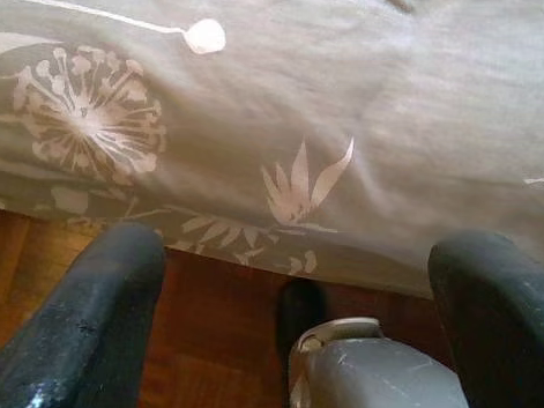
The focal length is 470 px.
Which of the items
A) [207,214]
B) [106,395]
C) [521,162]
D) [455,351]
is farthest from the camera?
[207,214]

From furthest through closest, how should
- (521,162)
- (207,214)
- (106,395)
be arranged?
(207,214) → (521,162) → (106,395)

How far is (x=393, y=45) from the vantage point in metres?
0.255

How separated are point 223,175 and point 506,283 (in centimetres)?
20.7

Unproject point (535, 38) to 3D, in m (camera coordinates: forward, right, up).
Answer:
(0.256, 0.142, 0.089)

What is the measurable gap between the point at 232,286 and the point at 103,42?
1.512 feet

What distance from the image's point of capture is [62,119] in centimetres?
26.4

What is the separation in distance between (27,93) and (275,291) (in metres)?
0.471

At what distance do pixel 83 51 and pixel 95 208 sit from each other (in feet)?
0.395

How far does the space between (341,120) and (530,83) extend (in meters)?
0.104

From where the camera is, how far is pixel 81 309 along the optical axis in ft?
0.211

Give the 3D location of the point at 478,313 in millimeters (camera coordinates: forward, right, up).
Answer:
(82, 36, -20)

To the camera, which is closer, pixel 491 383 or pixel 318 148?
pixel 491 383

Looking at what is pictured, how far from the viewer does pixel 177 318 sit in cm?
65.7

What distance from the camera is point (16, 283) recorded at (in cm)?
66.0

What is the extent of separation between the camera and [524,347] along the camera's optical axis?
0.068 meters

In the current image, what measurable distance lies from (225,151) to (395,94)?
0.319 ft

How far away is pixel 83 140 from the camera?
26.8 cm

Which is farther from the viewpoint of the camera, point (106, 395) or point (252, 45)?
point (252, 45)

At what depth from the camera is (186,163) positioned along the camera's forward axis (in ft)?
0.877

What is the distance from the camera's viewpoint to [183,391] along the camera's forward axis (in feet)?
2.122

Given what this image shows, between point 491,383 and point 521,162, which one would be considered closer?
point 491,383

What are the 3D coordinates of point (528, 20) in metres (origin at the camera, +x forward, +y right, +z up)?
(0.257, 0.139, 0.100)
